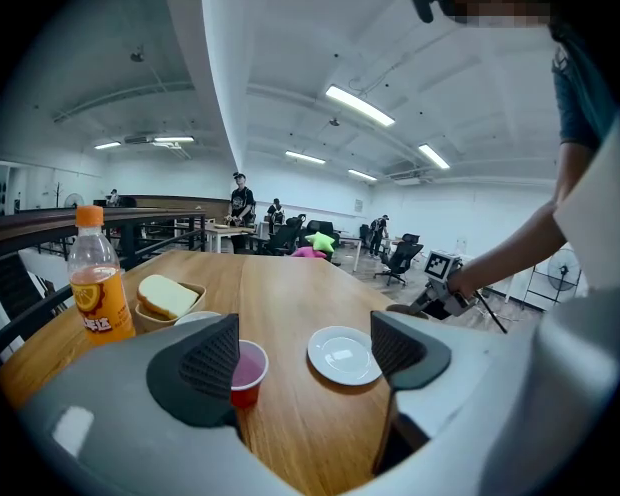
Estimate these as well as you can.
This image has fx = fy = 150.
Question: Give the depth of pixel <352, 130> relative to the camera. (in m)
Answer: About 3.33 m.

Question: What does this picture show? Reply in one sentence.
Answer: A wide-angle gripper view shows a wooden table with a drink bottle, bread in a basket, a cup and a white plate, in a large white room where several people are standing or working in the background.

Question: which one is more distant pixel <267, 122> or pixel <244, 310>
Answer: Pixel <267, 122> sits farther back.

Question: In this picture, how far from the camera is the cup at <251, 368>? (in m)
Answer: The cup at <251, 368> sits about 0.17 m away.

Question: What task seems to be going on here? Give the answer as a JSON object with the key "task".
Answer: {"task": "handling food and tableware on a table with a gripper"}

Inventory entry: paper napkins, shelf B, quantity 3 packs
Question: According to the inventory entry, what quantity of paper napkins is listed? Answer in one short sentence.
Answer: The entry lists 3 packs of paper napkins.

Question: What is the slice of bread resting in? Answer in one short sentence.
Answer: The bread is in a small tan basket or bowl.

